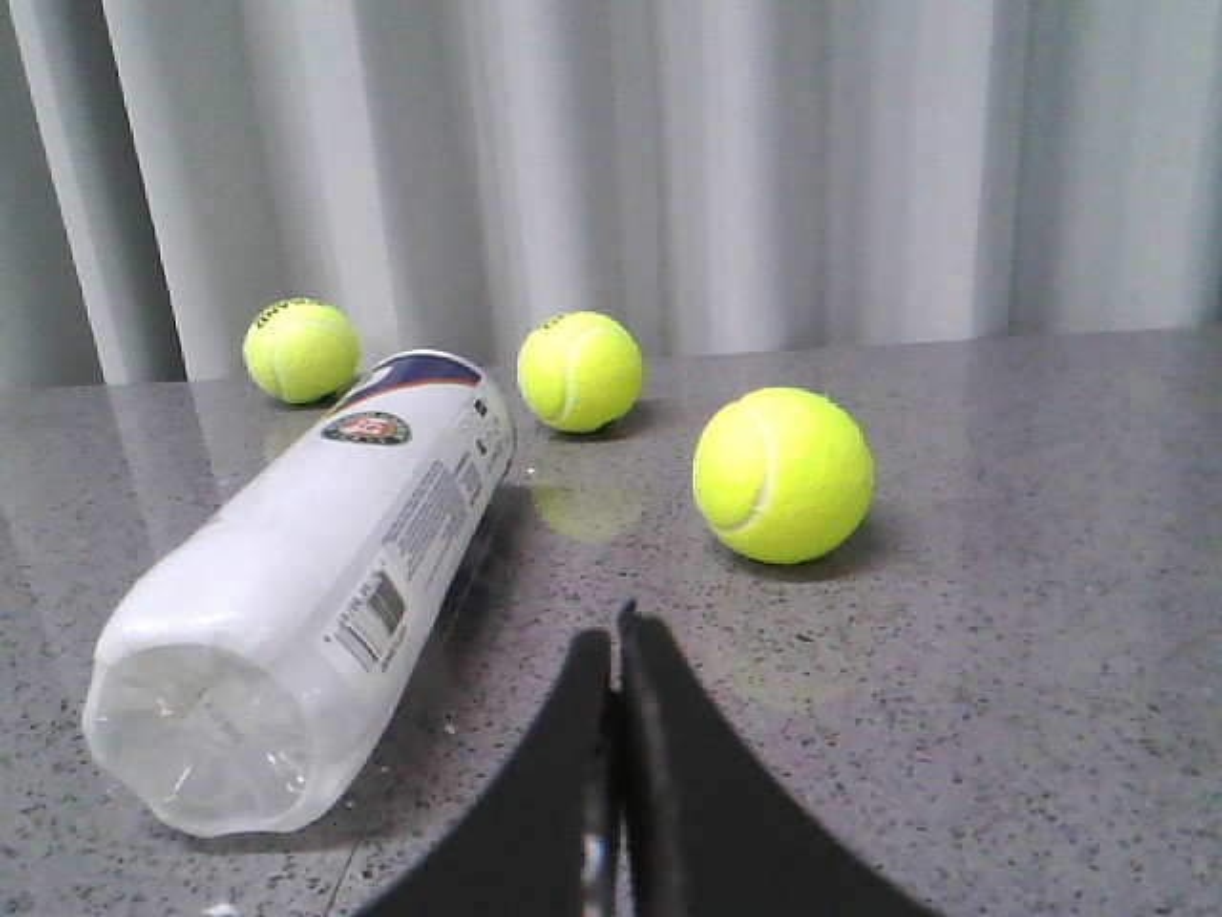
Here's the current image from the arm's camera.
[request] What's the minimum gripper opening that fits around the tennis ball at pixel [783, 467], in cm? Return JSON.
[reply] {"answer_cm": 6.6}
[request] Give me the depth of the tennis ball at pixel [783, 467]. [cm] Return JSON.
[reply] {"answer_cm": 33.3}
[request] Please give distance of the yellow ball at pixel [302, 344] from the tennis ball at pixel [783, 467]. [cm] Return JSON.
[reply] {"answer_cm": 36.0}
